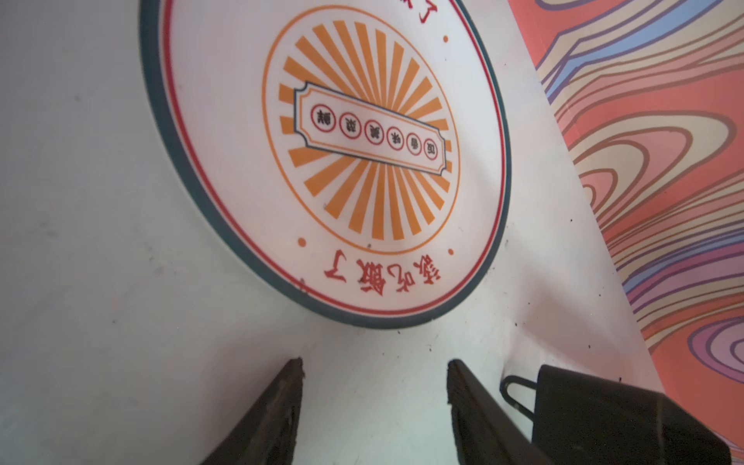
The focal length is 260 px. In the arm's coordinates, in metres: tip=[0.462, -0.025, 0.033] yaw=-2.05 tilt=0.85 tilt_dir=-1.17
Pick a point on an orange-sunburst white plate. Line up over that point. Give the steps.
Orange-sunburst white plate: pixel (331, 123)
Where the gripper would land: (345, 363)
Error right in the picture ≈ -0.011 m
Error up in the picture ≈ 0.096 m
Picture right, in the arm's axes = (cos(yaw), sin(yaw)) = (cos(-2.05), sin(-2.05)) = (-0.461, -0.887)
Picture up, in the arm's axes = (-sin(yaw), cos(yaw)) = (0.887, -0.461)
Move = error right × picture right + error up × picture up = -0.011 × (-0.461, -0.887) + 0.096 × (0.887, -0.461) = (0.090, -0.034) m
Target = tip + move = (0.462, -0.025) + (0.090, -0.034) = (0.552, -0.059) m
Length of the move = √(0.090² + (-0.034)²) = 0.096 m
Already lined up (within 0.02 m)? 0.096 ≥ 0.02, so no
